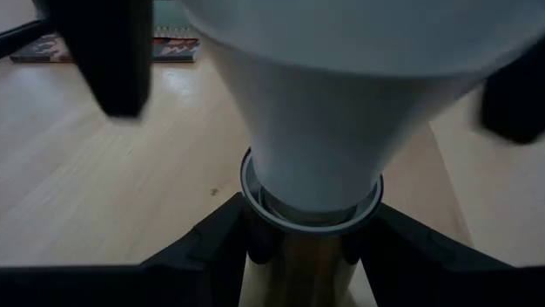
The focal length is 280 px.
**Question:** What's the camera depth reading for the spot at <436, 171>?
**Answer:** Roughly 7.3 in.

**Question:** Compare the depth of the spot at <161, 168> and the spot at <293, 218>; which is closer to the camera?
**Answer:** The spot at <293, 218>.

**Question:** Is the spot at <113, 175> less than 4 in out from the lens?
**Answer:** No.

